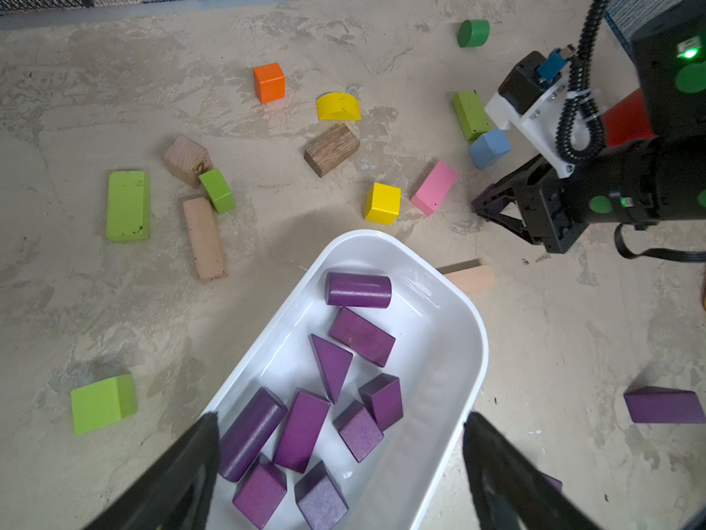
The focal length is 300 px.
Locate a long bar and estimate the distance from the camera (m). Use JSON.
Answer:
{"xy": [250, 433], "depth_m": 0.226}

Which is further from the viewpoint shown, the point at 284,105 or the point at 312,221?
the point at 284,105

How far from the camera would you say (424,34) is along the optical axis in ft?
1.343

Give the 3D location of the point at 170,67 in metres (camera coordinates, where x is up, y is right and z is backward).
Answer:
(0.203, -0.200, -0.313)

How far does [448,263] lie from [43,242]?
1.267ft

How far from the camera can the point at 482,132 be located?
1.225ft

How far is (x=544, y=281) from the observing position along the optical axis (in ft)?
1.167

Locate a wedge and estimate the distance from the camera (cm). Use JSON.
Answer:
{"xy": [331, 365], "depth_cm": 25.1}

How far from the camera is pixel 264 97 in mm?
321

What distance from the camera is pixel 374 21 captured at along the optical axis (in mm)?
394

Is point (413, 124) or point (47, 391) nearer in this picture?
point (47, 391)

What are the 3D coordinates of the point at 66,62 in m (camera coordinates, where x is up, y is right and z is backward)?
(0.195, -0.296, -0.289)

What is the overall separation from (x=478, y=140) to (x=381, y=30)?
0.195 metres

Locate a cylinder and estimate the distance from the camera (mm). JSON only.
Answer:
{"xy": [358, 288], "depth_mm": 271}

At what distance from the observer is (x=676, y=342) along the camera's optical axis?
14.84 inches

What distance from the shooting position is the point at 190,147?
0.267 m

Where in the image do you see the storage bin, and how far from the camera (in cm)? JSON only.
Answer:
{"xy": [461, 321], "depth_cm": 26.8}

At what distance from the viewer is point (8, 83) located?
0.892 feet

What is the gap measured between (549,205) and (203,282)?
0.306 metres

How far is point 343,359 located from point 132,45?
0.384 meters

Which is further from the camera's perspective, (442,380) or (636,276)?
(636,276)
